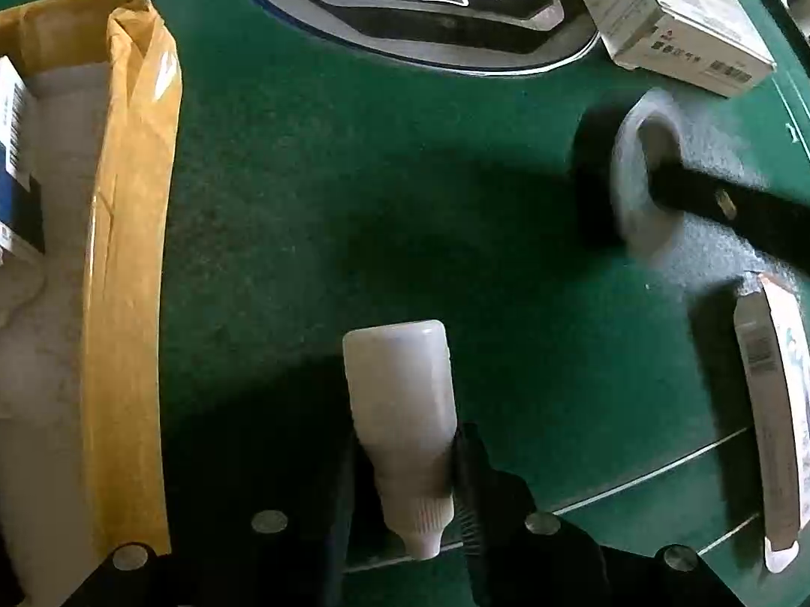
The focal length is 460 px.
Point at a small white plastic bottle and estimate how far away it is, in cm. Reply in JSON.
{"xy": [405, 393], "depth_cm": 10.7}
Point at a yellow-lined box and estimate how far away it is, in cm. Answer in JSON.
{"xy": [130, 152], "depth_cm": 9.6}
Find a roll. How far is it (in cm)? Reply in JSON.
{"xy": [628, 176], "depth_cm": 12.7}
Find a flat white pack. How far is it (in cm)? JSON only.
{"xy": [780, 407], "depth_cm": 15.1}
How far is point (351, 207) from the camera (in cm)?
14.2
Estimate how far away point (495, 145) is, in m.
0.16
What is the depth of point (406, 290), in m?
0.14
